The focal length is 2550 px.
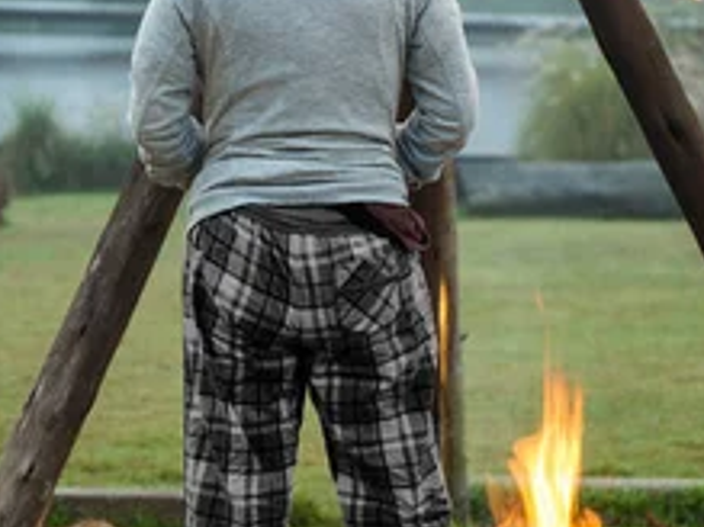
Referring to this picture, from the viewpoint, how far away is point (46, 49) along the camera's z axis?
17026 mm

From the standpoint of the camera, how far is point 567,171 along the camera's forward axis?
15132mm

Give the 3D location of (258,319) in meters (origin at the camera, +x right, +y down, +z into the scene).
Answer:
(-0.17, 0.10, 4.55)

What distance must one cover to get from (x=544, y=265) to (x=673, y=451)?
13.9 ft

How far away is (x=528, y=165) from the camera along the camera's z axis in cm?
1522

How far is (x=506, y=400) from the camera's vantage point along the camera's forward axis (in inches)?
530

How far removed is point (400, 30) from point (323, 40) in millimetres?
170

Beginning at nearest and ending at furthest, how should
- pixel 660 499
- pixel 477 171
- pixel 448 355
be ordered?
pixel 448 355 → pixel 660 499 → pixel 477 171

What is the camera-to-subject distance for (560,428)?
6048mm

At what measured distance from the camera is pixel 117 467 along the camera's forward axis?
10179mm

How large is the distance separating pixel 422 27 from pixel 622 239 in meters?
10.6

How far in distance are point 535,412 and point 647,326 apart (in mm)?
998

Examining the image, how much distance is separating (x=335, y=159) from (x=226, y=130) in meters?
0.21

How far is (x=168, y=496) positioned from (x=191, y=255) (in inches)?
136

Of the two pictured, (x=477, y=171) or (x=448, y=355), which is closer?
(x=448, y=355)

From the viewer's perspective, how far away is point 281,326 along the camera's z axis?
4.56 m

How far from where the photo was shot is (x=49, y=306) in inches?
544

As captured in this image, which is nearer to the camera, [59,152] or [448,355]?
[448,355]

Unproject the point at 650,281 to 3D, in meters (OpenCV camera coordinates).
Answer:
(1.75, 0.10, 14.86)

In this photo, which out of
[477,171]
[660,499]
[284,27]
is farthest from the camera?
[477,171]

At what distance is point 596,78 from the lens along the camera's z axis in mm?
15560

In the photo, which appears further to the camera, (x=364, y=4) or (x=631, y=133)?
(x=631, y=133)

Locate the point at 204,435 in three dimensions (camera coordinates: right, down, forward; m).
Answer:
(-0.27, 0.31, 4.61)
